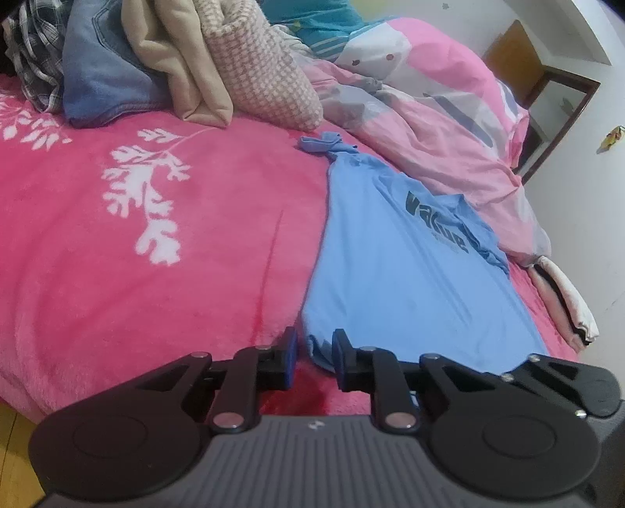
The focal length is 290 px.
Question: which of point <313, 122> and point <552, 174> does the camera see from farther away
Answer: Point <552, 174>.

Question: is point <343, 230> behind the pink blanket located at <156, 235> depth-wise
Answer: Yes.

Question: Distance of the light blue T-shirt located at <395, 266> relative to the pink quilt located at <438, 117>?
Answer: 58.8 cm.

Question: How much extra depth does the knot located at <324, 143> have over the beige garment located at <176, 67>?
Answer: 17.0 cm.

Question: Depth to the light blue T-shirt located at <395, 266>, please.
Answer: 29.8 cm.

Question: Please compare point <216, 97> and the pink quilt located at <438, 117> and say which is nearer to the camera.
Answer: Point <216, 97>.

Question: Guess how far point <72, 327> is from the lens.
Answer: 9.9 cm.

